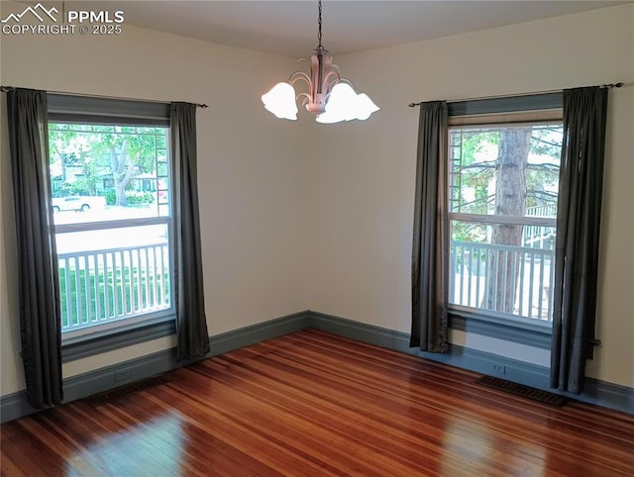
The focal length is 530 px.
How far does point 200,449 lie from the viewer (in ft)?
10.7

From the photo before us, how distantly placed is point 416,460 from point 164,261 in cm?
259

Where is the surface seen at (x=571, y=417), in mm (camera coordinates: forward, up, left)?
(3680, -1239, -1761)

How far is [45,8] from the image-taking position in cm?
347

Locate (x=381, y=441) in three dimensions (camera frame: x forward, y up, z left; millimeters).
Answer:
(3344, -1282, -409)

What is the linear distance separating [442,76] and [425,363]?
2468mm

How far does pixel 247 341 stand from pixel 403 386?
5.48 ft

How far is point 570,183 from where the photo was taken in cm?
369

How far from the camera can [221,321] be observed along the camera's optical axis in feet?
16.2

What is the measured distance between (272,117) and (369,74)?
1.00 metres

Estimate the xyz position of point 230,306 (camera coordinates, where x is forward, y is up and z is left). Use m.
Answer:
(5.00, -0.64, 0.82)

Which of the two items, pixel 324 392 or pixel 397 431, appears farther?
pixel 324 392

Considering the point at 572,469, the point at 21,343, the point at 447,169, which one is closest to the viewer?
the point at 572,469

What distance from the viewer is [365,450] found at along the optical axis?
324 centimetres

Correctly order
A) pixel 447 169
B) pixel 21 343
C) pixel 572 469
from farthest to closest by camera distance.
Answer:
pixel 447 169 > pixel 21 343 > pixel 572 469

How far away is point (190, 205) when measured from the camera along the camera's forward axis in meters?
4.42

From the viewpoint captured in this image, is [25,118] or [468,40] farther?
[468,40]

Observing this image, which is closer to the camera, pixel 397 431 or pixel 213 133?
pixel 397 431

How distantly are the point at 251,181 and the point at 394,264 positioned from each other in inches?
61.6

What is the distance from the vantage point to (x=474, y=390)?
163 inches

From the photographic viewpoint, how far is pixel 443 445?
3.30 meters

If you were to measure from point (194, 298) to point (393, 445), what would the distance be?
2.11m

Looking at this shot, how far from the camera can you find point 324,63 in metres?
2.54
